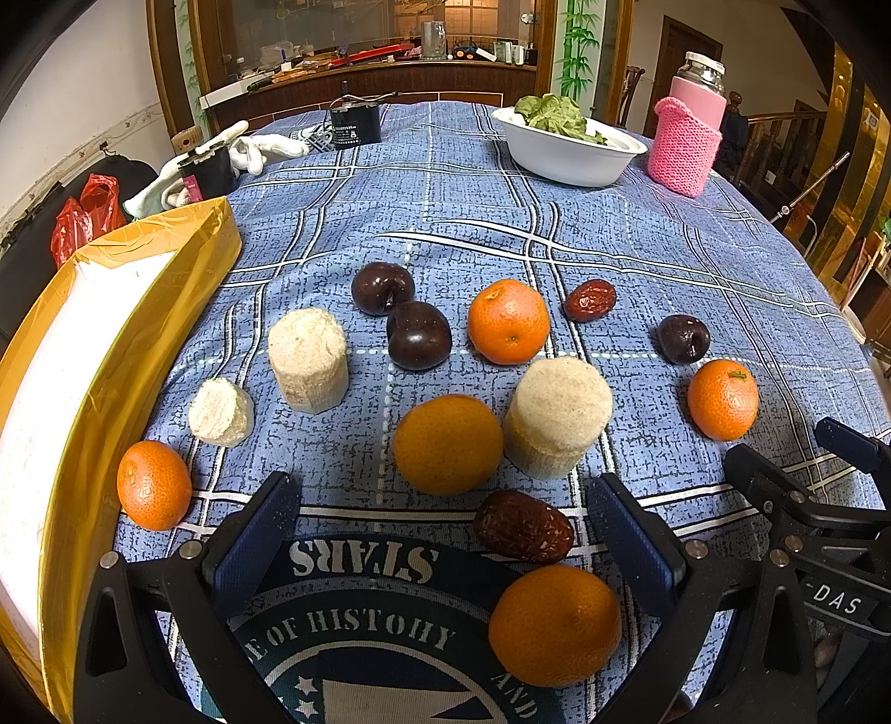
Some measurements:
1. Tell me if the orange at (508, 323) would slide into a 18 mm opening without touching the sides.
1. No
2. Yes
1
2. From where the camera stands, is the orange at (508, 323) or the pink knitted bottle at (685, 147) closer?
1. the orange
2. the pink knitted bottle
1
